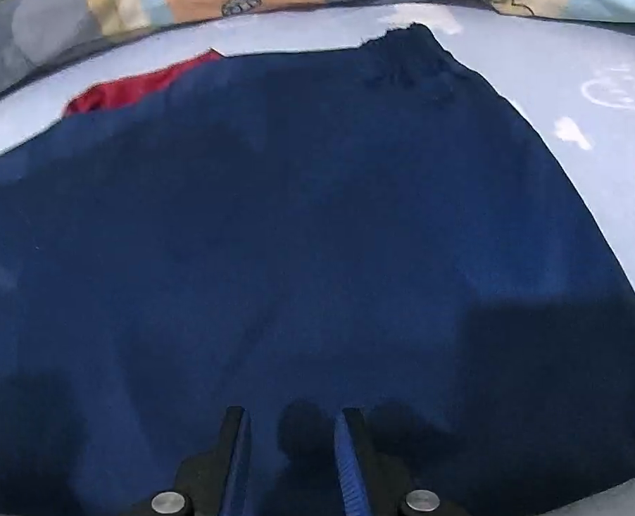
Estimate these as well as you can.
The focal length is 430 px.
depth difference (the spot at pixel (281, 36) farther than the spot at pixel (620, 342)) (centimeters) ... 25.2
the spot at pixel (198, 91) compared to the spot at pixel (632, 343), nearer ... spot at pixel (632, 343)
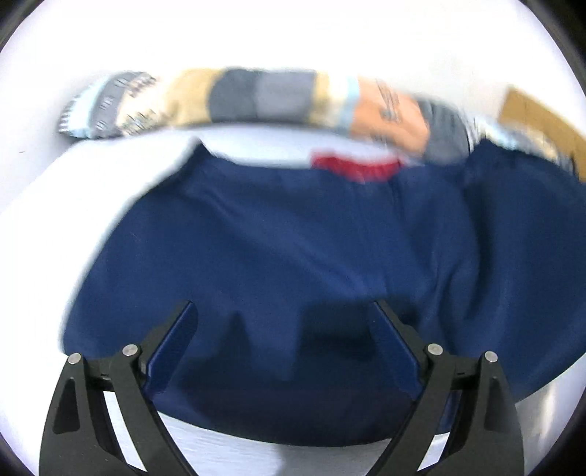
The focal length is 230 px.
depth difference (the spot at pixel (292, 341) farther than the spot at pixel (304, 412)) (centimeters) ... 3.9
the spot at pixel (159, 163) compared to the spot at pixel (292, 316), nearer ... spot at pixel (292, 316)
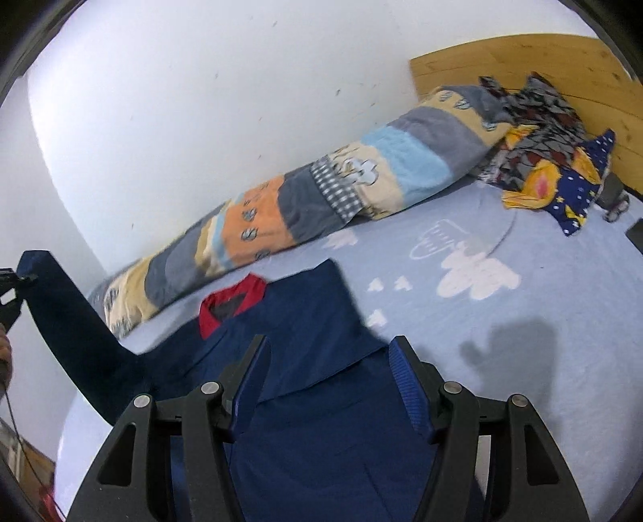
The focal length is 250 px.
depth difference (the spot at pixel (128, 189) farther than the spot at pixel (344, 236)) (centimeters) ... 28.5
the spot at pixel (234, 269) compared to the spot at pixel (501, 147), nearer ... spot at pixel (501, 147)
